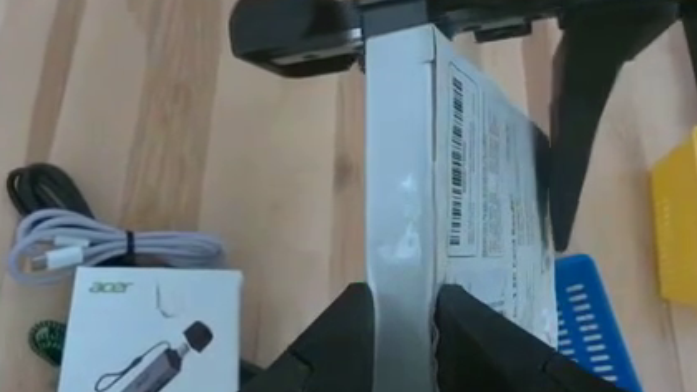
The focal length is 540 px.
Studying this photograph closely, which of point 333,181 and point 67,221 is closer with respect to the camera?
point 67,221

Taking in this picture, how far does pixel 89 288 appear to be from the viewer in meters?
0.271

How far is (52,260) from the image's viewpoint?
27.0 centimetres

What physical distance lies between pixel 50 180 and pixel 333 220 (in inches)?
6.87

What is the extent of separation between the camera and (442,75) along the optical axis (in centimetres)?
10.7

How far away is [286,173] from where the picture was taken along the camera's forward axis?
373 millimetres

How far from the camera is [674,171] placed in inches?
18.21

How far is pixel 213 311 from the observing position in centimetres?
27.8

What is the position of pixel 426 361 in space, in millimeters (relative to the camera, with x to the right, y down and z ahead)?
(15, 31, 99)

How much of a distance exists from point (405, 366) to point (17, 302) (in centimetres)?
27.2

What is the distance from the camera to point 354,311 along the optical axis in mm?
90

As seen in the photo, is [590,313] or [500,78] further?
[500,78]

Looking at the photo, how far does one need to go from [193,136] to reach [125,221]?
0.071 m

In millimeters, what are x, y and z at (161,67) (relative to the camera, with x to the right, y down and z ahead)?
(-126, -87, 367)

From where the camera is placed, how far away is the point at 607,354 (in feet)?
1.178

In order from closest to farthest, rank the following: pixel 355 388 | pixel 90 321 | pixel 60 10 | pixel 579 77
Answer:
1. pixel 355 388
2. pixel 579 77
3. pixel 90 321
4. pixel 60 10

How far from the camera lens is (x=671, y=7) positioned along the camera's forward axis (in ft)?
0.501

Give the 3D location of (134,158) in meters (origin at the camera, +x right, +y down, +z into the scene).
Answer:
(-0.134, -0.023, 0.340)

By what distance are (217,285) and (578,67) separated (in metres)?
0.202

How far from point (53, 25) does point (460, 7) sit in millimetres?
291

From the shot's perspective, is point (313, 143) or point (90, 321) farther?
point (313, 143)

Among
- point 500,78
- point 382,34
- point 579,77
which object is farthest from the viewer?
point 500,78

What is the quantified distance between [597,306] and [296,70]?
26.8cm
